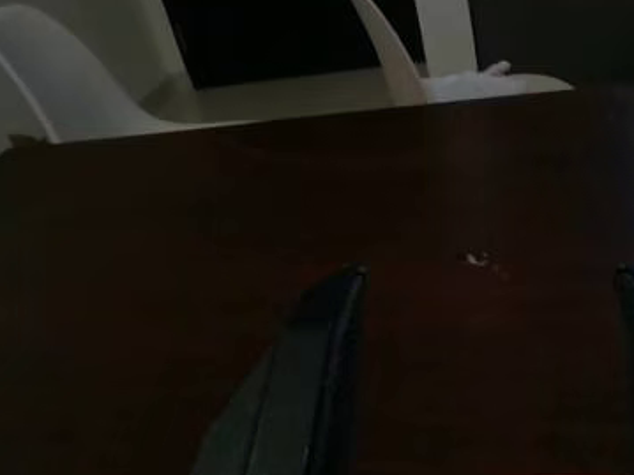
viewer distance to the point at (x=460, y=239) = 41.8 cm
measured depth of the point at (x=564, y=429) = 27.7 cm
range the point at (x=460, y=239) to the point at (x=564, y=429) = 16.0 cm
closer: the point at (x=604, y=421) or the point at (x=491, y=214) = the point at (x=604, y=421)
the point at (x=442, y=216) distance from lens = 44.7 cm
distance from camera to the point at (x=189, y=290) = 45.4 cm
